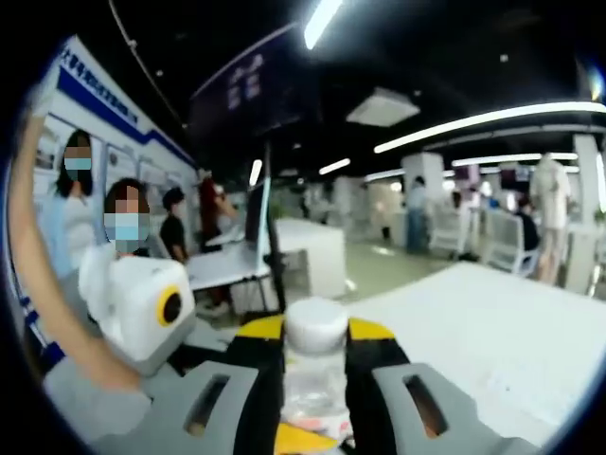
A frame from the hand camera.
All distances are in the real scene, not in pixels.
<question>Measure the straight-line distance from the spot at (331, 218) to the spot at (384, 286).</question>
<answer>324 centimeters</answer>
<question>Is the spot at (421, 157) or the spot at (324, 289) the nearer one?</question>
<answer>the spot at (324, 289)</answer>
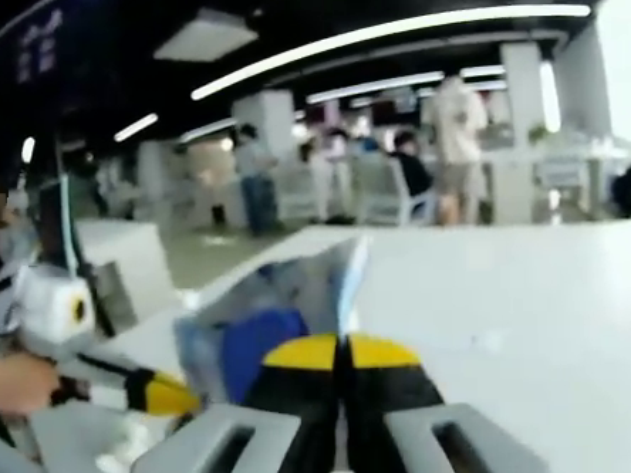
<question>Measure the straight-line distance from the spot at (219, 22) to the spot at (498, 256).</question>
<answer>316 centimeters</answer>
<question>Is the spot at (418, 225) or the spot at (566, 296) the nearer one?</question>
<answer>the spot at (566, 296)</answer>
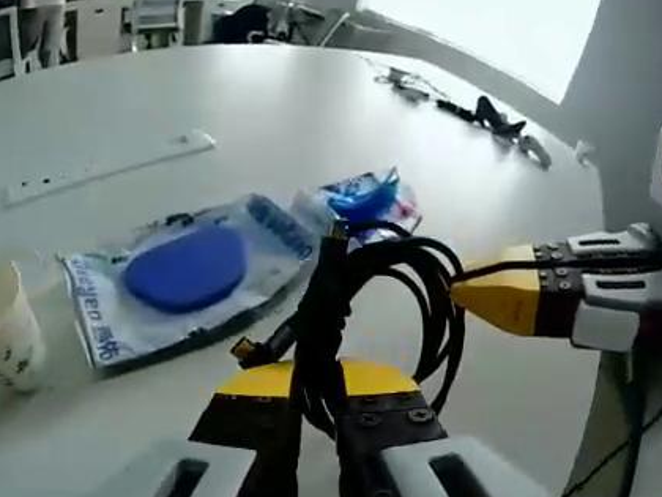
<question>Measure the straight-line distance from the spot at (193, 44) to the spot at (413, 90).</question>
<answer>260 centimeters</answer>
<question>Is the spot at (171, 373) or the spot at (456, 401) the nearer one?</question>
<answer>the spot at (171, 373)</answer>
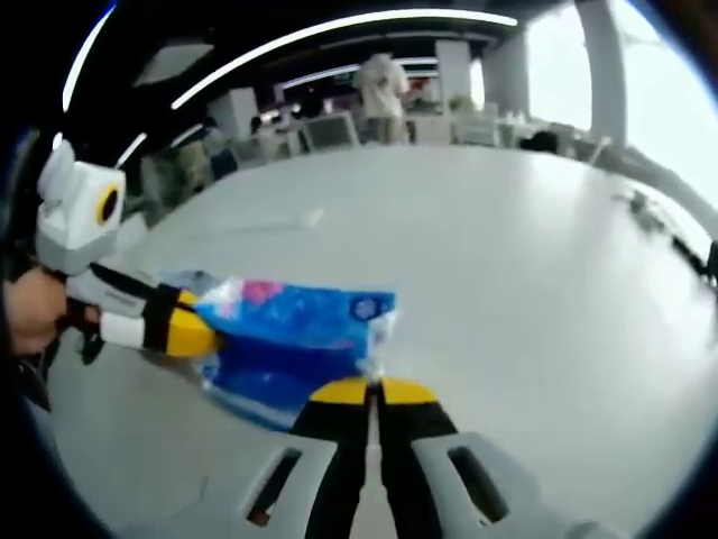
<question>Measure the straight-line distance from the spot at (516, 273) to the spot at (442, 267).</question>
<answer>7 centimeters</answer>
<question>Is the spot at (263, 198) or the spot at (303, 266) the nearer one?</question>
<answer>the spot at (303, 266)</answer>
